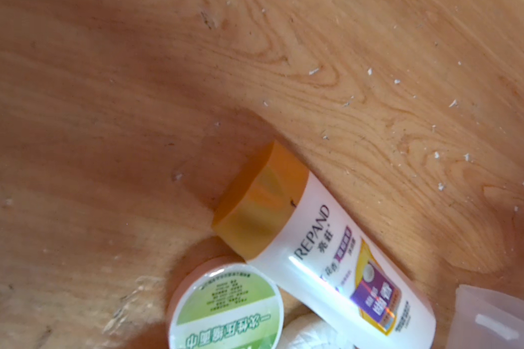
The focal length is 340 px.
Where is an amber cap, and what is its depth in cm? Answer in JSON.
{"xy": [264, 192], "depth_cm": 11.8}
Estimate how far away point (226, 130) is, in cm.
13.5
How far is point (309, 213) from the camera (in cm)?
12.5
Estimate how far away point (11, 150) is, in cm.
10.4
